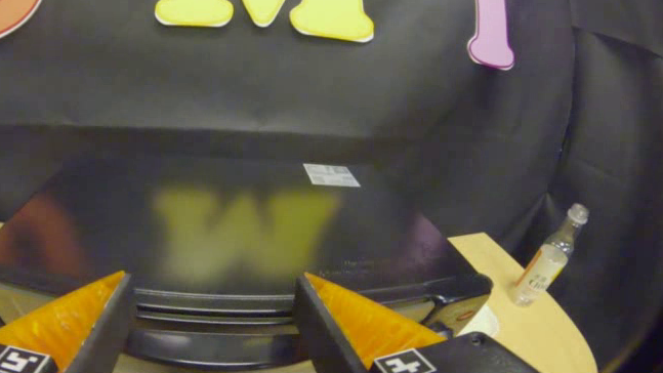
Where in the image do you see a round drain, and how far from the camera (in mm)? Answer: This photo doesn't show any round drain.
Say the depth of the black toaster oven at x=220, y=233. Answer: approximately 200 mm
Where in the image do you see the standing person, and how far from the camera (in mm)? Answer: I can't spot any standing person.
